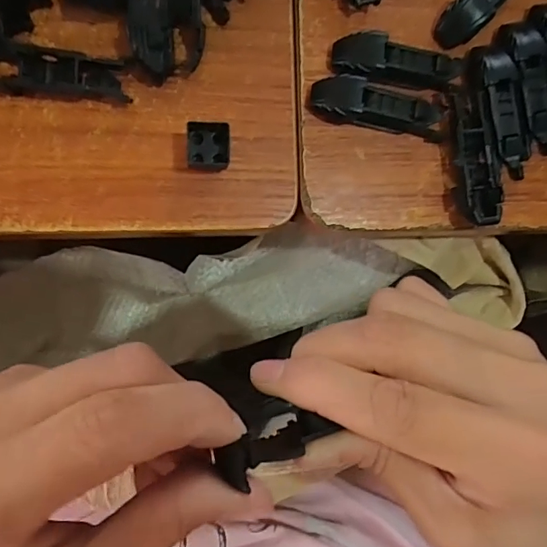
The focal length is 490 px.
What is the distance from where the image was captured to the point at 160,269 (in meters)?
0.32

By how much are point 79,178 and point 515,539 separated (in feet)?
0.72

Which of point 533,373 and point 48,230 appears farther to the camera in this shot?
point 48,230

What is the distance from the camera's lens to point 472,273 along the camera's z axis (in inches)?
12.87

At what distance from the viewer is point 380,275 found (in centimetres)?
34.1

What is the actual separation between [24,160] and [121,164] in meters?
0.04

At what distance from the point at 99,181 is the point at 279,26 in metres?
0.12

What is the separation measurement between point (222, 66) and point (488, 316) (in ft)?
0.77

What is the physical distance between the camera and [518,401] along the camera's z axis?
0.410 feet

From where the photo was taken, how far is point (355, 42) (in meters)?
0.24

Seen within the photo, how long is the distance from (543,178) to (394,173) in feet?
0.29

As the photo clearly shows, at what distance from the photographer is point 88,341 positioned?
34.2cm

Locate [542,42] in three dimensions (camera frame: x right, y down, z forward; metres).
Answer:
(0.142, -0.122, 0.257)

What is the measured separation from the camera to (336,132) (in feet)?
0.82

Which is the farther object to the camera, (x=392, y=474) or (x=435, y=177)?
(x=435, y=177)

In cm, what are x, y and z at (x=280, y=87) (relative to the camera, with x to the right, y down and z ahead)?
(0.4, -9.4, 24.7)

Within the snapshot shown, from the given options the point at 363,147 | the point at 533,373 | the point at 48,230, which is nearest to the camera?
the point at 533,373

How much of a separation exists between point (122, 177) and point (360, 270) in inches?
7.01

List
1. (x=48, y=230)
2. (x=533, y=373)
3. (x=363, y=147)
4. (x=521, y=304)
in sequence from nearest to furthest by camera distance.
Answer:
(x=533, y=373), (x=48, y=230), (x=363, y=147), (x=521, y=304)

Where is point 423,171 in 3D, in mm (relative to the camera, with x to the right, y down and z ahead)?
(80, -55, 260)

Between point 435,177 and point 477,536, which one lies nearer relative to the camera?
point 477,536

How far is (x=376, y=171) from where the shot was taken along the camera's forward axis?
25.5 centimetres

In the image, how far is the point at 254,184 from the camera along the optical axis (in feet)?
0.80
